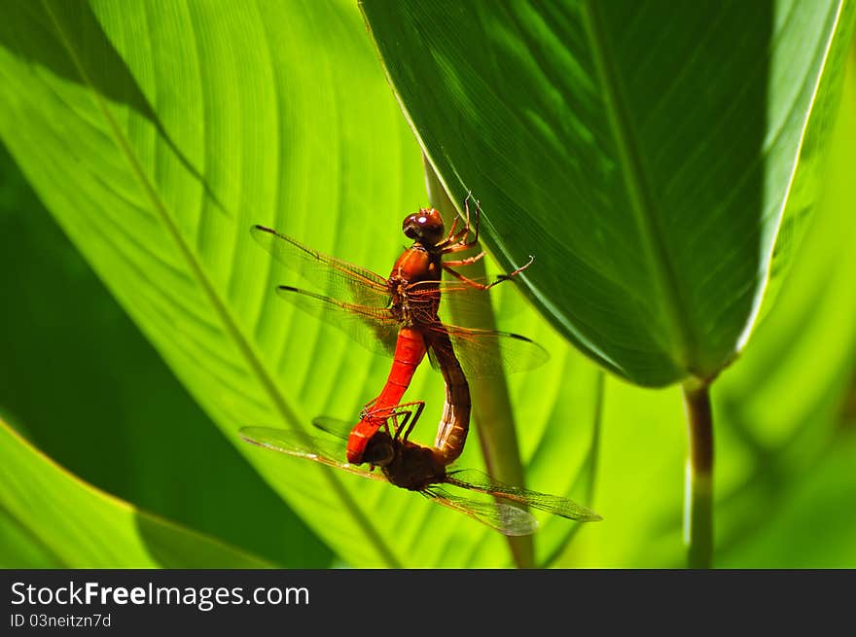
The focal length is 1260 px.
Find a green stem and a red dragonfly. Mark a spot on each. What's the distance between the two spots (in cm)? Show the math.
Green stem: pixel (487, 389), depth ≈ 25.4 cm
Red dragonfly: pixel (427, 477), depth ≈ 24.9 cm
Offset in the image plane ≈ 2.1 cm
Depth offset = 25.4 - 24.9 = 0.5 cm
Total distance = sqrt(offset in the image plane^2 + depth offset^2) = sqrt(2.1^2 + 0.5^2) = 2.2 cm
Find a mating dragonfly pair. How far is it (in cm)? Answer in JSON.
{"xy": [410, 342], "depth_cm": 25.5}
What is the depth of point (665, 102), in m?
0.210
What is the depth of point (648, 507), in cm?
34.1
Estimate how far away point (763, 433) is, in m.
0.339
